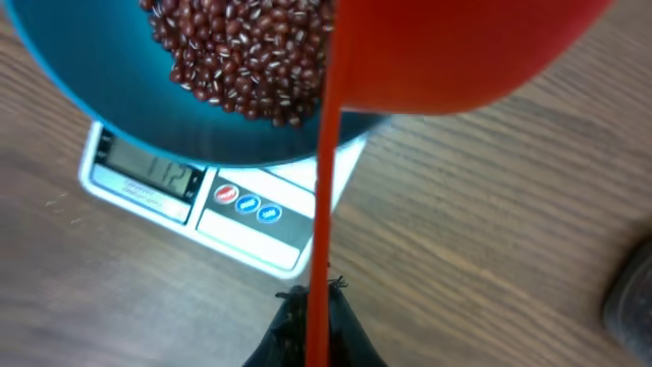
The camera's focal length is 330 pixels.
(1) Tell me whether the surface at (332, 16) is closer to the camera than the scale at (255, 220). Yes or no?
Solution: Yes
